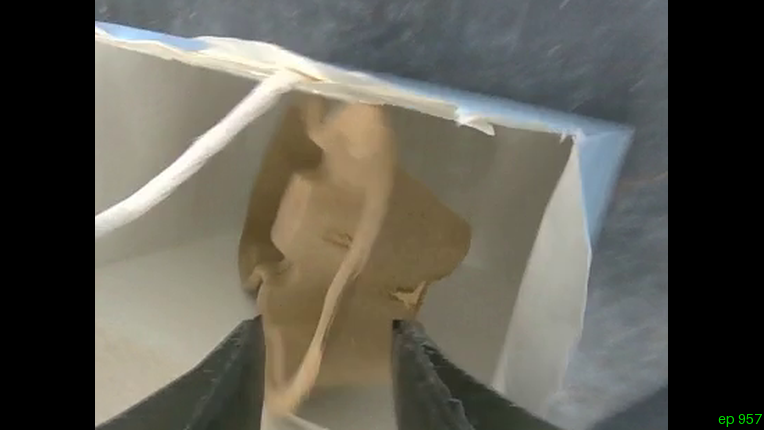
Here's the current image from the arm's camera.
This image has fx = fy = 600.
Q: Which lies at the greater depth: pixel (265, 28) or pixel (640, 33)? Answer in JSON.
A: {"estimate": "pixel (265, 28)"}
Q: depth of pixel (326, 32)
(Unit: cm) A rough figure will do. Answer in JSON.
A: {"estimate_cm": 42}
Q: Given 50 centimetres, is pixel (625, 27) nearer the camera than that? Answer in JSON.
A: {"estimate": true}
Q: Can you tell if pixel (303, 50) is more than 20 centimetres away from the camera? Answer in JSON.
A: {"estimate": true}
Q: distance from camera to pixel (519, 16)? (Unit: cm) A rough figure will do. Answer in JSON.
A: {"estimate_cm": 37}
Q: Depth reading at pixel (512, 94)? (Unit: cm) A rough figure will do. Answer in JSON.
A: {"estimate_cm": 38}
